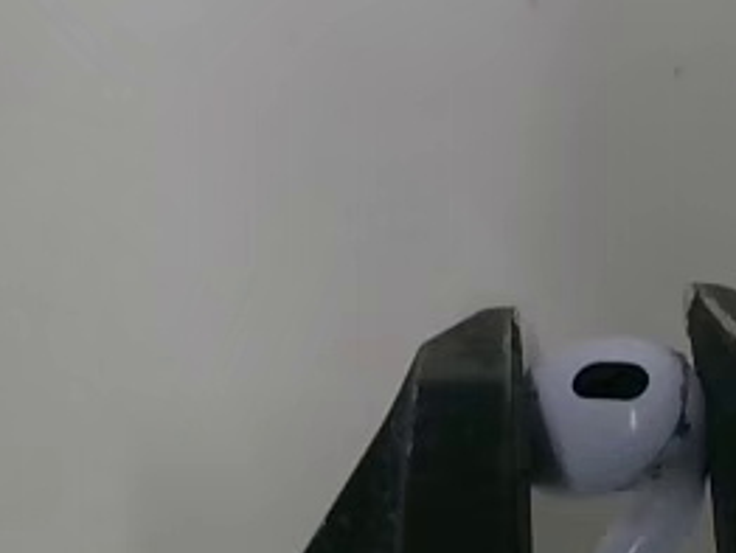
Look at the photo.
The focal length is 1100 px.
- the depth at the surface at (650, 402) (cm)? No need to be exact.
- About 9 centimeters.
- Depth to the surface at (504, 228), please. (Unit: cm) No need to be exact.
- The surface at (504, 228) sits about 11 centimeters away.
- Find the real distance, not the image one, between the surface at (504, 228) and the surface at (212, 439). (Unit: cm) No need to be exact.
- I get 4 centimeters.
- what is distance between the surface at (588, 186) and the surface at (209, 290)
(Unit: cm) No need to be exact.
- Roughly 4 centimeters in a straight line.
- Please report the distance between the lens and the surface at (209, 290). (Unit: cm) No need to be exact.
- About 11 centimeters.
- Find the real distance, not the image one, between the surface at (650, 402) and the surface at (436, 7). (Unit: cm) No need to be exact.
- Just about 5 centimeters.
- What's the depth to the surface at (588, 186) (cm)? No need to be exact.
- About 11 centimeters.
